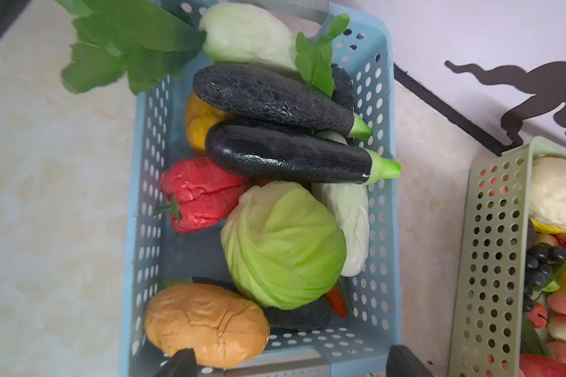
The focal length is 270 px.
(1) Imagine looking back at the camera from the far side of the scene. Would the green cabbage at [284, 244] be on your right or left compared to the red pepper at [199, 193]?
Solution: left
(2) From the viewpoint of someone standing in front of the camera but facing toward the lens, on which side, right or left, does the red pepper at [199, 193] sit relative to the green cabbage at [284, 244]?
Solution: right
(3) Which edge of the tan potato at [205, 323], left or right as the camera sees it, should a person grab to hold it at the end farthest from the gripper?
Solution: left
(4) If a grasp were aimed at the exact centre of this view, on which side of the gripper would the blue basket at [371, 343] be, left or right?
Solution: right
